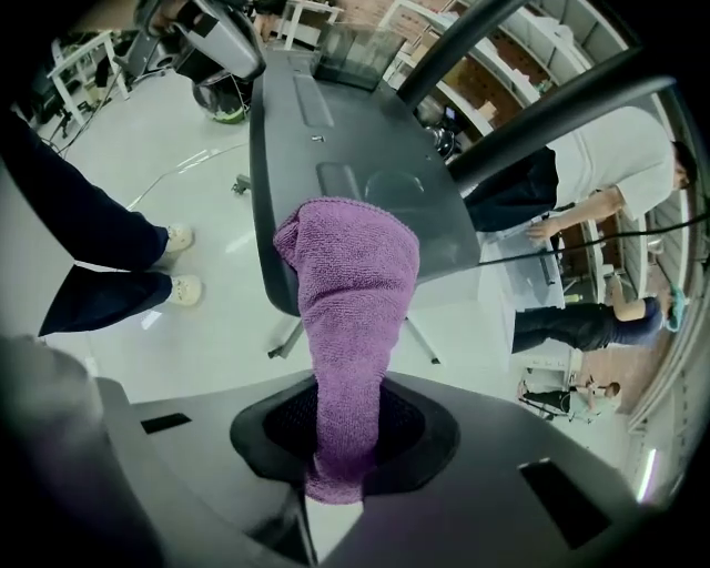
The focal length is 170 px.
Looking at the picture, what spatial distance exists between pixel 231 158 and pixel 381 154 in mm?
960

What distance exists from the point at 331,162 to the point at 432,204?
0.364ft

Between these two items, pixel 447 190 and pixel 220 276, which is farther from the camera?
pixel 220 276

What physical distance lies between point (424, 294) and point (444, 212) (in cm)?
69.3

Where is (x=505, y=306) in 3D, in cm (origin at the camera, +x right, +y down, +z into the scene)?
(76.6, 11.1, 65.9)

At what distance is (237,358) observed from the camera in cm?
55.2

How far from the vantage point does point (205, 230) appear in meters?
0.563

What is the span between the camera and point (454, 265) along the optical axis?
0.515 ft

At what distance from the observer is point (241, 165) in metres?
0.650

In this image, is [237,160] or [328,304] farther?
[237,160]

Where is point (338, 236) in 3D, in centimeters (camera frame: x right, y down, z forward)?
(-0.7, -2.7, 9.2)

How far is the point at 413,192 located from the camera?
0.505 feet

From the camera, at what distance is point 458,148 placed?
117.9 cm

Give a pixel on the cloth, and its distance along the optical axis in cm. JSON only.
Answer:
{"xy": [348, 290], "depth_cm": 9.3}

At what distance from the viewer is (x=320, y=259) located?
9.4 centimetres

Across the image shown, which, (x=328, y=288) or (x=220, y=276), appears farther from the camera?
(x=220, y=276)

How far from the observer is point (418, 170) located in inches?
6.40

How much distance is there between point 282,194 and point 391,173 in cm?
10.4
